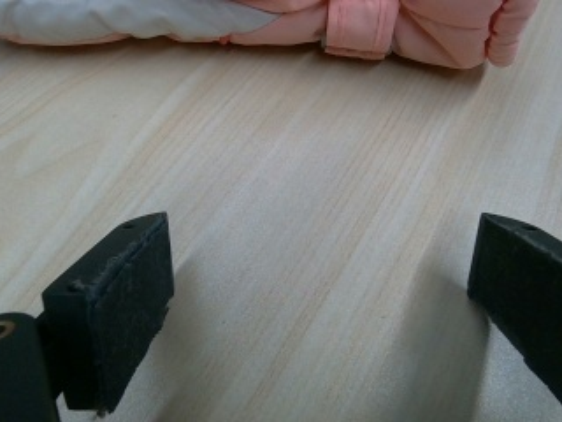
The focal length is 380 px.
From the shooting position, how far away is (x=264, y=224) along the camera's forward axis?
0.112 metres

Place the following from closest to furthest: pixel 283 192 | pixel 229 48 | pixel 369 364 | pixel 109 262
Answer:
pixel 109 262
pixel 369 364
pixel 283 192
pixel 229 48

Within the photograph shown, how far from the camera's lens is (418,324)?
9.8cm

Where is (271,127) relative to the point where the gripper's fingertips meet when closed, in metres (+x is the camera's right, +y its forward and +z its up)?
(-0.015, 0.016, 0.036)

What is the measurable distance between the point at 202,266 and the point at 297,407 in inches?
1.71

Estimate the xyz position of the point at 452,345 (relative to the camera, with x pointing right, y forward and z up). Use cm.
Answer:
(4.4, 9.6, -3.4)

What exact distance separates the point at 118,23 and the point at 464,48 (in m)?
0.114

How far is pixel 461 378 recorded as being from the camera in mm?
92

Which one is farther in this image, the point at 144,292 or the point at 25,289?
the point at 25,289

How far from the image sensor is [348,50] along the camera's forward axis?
5.25 inches

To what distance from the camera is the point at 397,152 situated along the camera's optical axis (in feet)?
0.407

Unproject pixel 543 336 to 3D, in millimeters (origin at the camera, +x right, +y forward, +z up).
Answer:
(50, 71, -24)

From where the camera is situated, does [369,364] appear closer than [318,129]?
Yes

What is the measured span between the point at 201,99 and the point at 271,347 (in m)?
0.088

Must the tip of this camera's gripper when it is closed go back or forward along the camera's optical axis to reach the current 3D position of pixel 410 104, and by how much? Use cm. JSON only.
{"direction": "forward", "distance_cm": 2.0}

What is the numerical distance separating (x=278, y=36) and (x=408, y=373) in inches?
4.45

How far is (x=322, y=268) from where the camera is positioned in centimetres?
10.6

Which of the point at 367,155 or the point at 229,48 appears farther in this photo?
the point at 229,48

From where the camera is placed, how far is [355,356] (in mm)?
95

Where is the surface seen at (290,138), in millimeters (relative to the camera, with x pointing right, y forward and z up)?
(3, 127, 24)

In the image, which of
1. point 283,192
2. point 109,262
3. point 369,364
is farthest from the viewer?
point 283,192

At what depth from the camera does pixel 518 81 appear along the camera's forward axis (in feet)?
0.454

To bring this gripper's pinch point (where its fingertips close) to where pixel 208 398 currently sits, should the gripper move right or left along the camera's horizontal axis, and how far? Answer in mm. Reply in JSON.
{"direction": "left", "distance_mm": 29}

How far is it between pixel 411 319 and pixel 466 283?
0.019 meters

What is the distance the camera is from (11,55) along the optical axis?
0.148 meters

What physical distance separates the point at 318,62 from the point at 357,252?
7.7 cm

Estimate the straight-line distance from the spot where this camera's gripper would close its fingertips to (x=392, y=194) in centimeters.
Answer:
2.6
